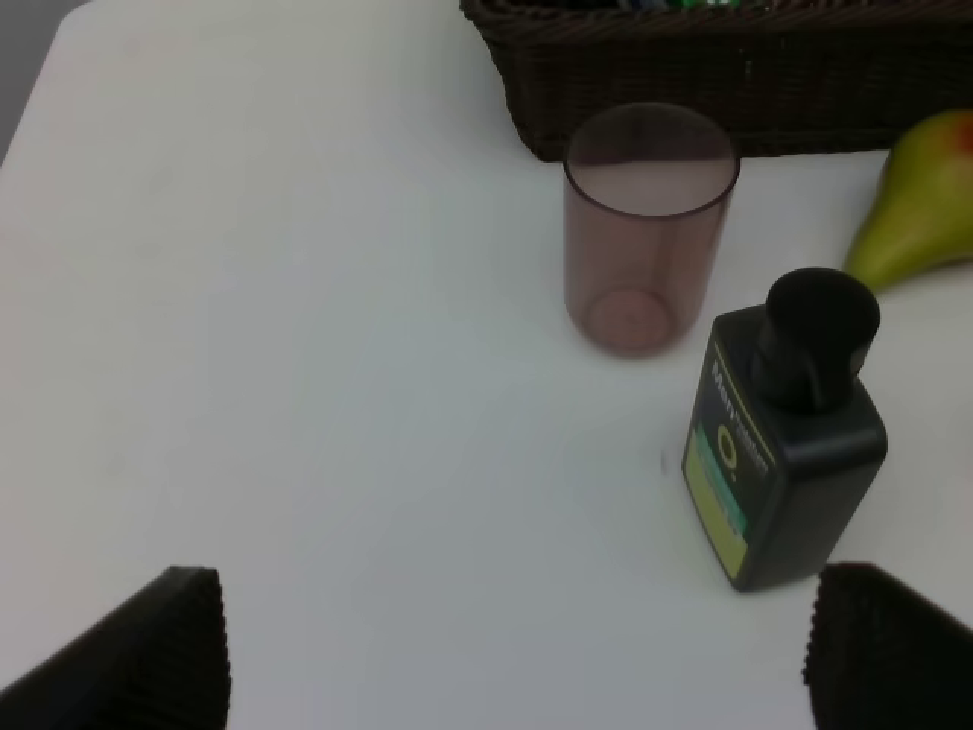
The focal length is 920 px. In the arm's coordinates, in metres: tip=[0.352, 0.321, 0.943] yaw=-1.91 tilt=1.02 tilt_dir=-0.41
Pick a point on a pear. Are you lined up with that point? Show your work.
Pear: pixel (919, 206)
Spot straight below the gripper: below the image
Gap right in the image ~ 0.198 m
Gap up in the image ~ 0.239 m
Image right, in the arm's axes = (cos(yaw), sin(yaw)) = (cos(-1.91), sin(-1.91)) = (-0.333, -0.943)
Image up, in the arm's axes = (-sin(yaw), cos(yaw)) = (0.943, -0.333)
Move = gap right * image right + gap up * image up = 0.198 * (-0.333, -0.943) + 0.239 * (0.943, -0.333) = (0.159, -0.266) m
Goal = tip + move = (0.352, 0.321) + (0.159, -0.266) = (0.511, 0.055) m
Length of the move = sqrt(0.159**2 + (-0.266)**2) = 0.310 m
Lined up (within 0.02 m)? 0.310 >= 0.02, so no
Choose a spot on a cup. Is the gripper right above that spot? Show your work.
Cup: pixel (651, 227)
Spot straight below the gripper: below the image
Gap right in the image ~ 0.069 m
Gap up in the image ~ 0.190 m
Image right, in the arm's axes = (cos(yaw), sin(yaw)) = (cos(-1.91), sin(-1.91)) = (-0.333, -0.943)
Image up, in the arm's axes = (-sin(yaw), cos(yaw)) = (0.943, -0.333)
Move = gap right * image right + gap up * image up = 0.069 * (-0.333, -0.943) + 0.190 * (0.943, -0.333) = (0.156, -0.128) m
Goal = tip + move = (0.352, 0.321) + (0.156, -0.128) = (0.508, 0.193) m
Length of the move = sqrt(0.156**2 + (-0.128)**2) = 0.202 m
Lined up (within 0.02 m)? 0.202 >= 0.02, so no
